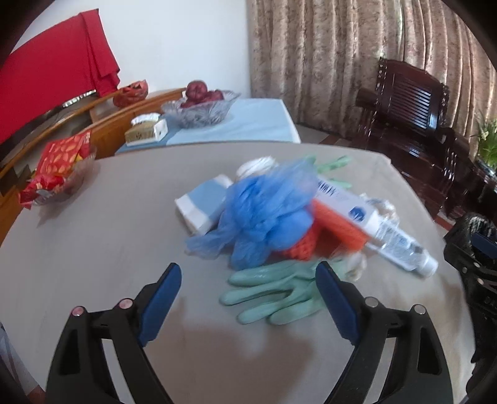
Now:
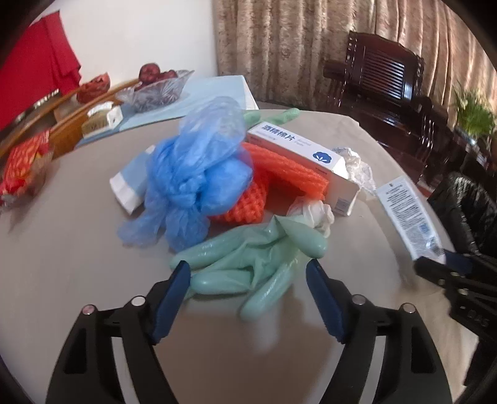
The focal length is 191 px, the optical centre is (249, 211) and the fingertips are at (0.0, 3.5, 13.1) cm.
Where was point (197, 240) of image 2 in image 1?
[256, 264]
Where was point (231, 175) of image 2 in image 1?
[298, 223]
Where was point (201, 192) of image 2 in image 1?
[271, 231]
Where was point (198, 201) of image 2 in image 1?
[267, 238]
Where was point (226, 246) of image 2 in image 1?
[278, 273]
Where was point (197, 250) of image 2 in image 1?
[255, 272]
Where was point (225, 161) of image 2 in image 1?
[295, 212]
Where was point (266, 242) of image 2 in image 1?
[310, 277]
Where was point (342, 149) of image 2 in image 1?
[379, 201]
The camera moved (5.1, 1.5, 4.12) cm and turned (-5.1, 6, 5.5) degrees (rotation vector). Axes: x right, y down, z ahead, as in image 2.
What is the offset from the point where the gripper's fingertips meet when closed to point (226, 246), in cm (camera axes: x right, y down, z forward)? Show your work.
Same point in image 1: (278, 273)
Lens distortion: too large to triangulate
Estimated depth ≈ 14.3 cm
Right of the camera = (x − centre x) × depth / focal length = (226 − 249) × 14.3 / 191 = -1.7 cm
Down from the camera = (y − centre y) × depth / focal length = (246 − 211) × 14.3 / 191 = 2.6 cm
From the fingertips = (right, down, depth) − fingertips = (-1.7, 2.6, 14.3) − (0.0, 3.5, 13.1) = (-1.7, -0.9, 1.2) cm
Between the fingers? maybe
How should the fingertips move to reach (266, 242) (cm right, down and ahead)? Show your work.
Same point in image 1: (310, 277)
Lens distortion: too large to triangulate
Estimated depth ≈ 13.9 cm
Right of the camera = (x − centre x) × depth / focal length = (266 − 249) × 13.9 / 191 = 1.2 cm
Down from the camera = (y − centre y) × depth / focal length = (242 − 211) × 13.9 / 191 = 2.3 cm
From the fingertips = (right, down, depth) − fingertips = (1.2, 2.3, 13.9) − (0.0, 3.5, 13.1) = (1.2, -1.2, 0.8) cm
Between the fingers? maybe
